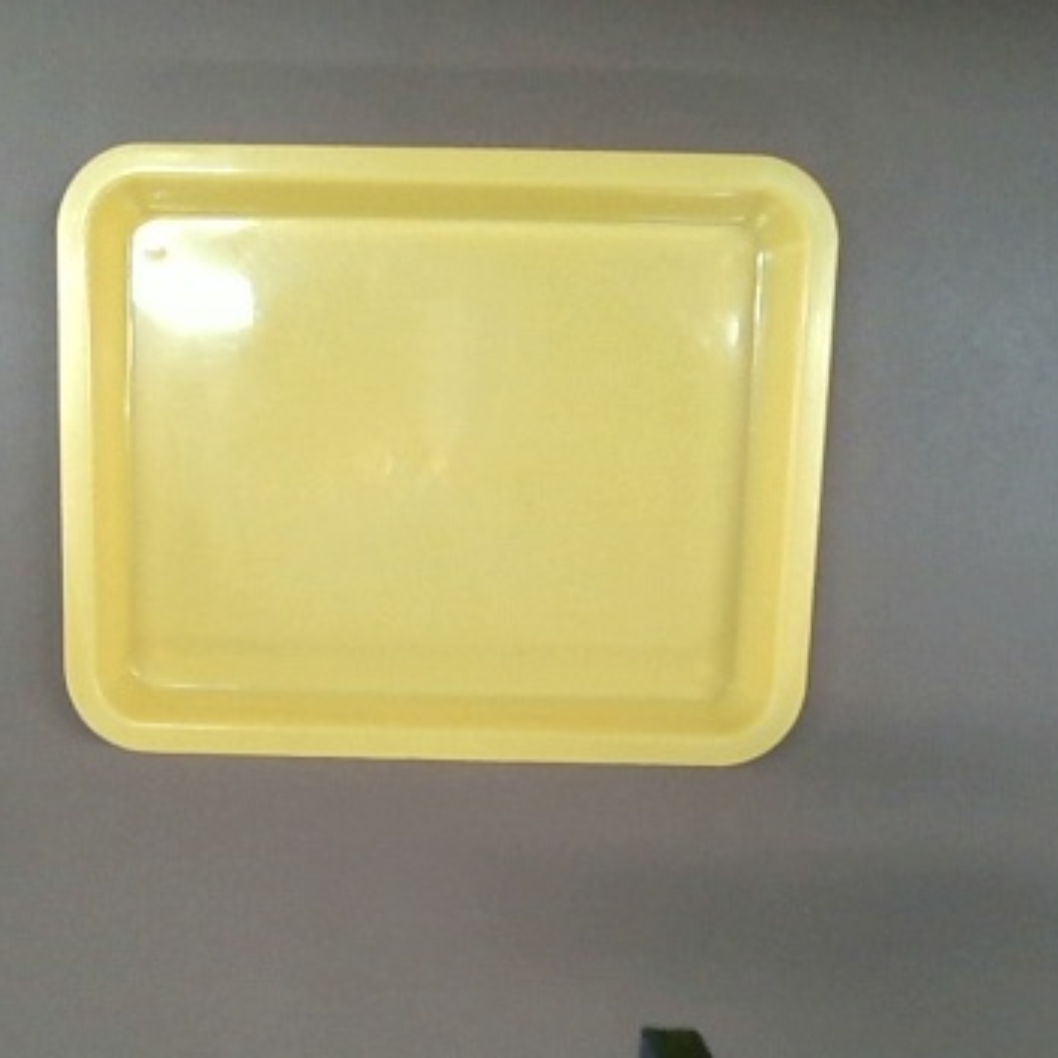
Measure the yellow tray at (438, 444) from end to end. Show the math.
Actual span ≈ 33.5 cm
Edge pixels: (62, 446), (822, 462)
Span in pixels = √((822 - 62)² + (462 - 446)²) = 760 px
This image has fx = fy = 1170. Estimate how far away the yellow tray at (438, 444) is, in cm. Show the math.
Depth = focal length × actual span / span in pixels = 1170 × 33.5 / 760 = 51.6 cm
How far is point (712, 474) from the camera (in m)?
0.534
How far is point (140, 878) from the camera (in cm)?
56.8
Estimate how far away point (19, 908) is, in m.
0.572
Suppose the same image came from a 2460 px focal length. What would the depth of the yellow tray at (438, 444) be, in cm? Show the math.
Depth = focal length × actual span / span in pixels = 2460 × 33.5 / 760 = 108.4 cm
